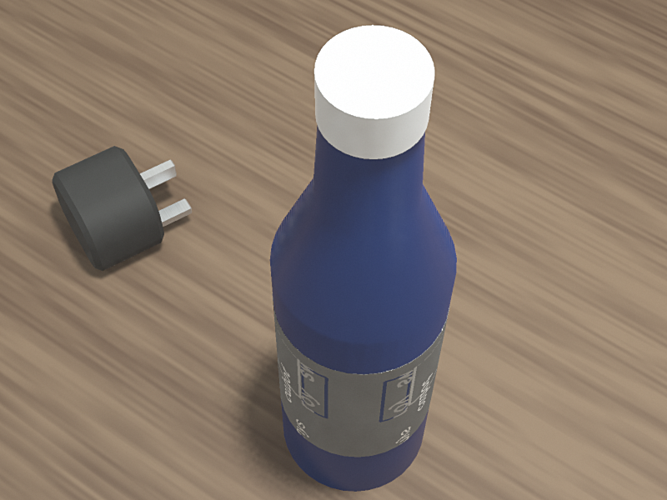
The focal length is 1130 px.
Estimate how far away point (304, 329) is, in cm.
35.5
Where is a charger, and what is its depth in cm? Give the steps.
Pixel: (115, 206)
Endpoints: (102, 152), (146, 249)
Size in pixels = √((146 - 102)² + (249 - 152)²) = 107 px
Actual size ≈ 4.8 cm
Depth = focal length × actual size / size in pixels = 1130 × 4.8 / 107 = 50.7 cm
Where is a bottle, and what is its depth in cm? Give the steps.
Pixel: (363, 268)
Endpoints: (270, 265), (455, 251)
Size in pixels = √((455 - 270)² + (265 - 251)²) = 186 px
Actual size ≈ 5.9 cm
Depth = focal length × actual size / size in pixels = 1130 × 5.9 / 186 = 35.8 cm
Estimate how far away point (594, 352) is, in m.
0.500
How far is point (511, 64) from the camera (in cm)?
58.5
